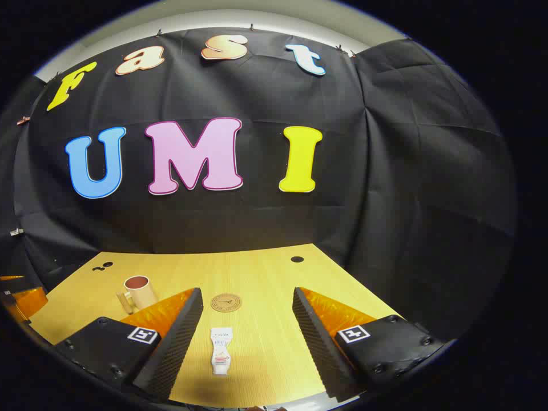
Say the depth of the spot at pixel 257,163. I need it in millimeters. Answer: 676 millimeters
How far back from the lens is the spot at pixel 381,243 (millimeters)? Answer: 729 millimeters
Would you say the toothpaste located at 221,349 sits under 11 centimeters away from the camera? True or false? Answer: false
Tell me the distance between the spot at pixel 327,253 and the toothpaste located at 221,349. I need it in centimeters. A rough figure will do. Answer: 75 centimeters
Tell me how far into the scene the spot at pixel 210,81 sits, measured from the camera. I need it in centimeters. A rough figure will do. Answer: 52 centimeters
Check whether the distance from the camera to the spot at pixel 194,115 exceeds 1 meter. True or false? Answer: false
